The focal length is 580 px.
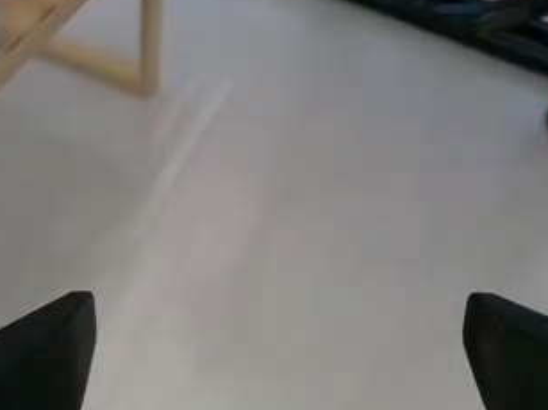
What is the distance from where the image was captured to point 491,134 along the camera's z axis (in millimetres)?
554

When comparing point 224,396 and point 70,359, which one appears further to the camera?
point 224,396

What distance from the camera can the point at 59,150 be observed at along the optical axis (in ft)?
1.452

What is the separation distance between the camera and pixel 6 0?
0.282 m

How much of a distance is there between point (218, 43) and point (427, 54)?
0.216m

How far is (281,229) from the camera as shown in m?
0.444

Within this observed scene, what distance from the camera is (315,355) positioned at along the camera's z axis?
390 millimetres

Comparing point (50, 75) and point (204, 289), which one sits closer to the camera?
point (204, 289)

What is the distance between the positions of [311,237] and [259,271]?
0.052 metres

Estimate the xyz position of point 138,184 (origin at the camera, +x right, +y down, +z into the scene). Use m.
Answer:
(-0.106, -0.016, 0.440)

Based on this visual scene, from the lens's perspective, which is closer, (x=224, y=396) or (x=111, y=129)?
(x=224, y=396)

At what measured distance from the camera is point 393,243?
18.05 inches

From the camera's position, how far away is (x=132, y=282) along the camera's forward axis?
0.392 m

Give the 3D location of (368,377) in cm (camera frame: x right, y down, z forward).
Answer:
(6.2, 11.5, 38.9)

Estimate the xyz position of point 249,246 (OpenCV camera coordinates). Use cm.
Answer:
(-2.0, 3.1, 42.8)

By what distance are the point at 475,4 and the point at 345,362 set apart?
0.429 m

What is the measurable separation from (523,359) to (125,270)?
0.338m

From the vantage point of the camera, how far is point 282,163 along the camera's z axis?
48.2cm

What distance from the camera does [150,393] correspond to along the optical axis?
0.351m

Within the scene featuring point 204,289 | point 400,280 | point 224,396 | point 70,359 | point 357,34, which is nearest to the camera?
point 70,359

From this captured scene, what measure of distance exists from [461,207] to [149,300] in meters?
0.270

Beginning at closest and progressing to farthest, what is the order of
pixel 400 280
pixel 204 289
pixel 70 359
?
pixel 70 359, pixel 204 289, pixel 400 280

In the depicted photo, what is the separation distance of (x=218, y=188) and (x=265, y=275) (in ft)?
0.271
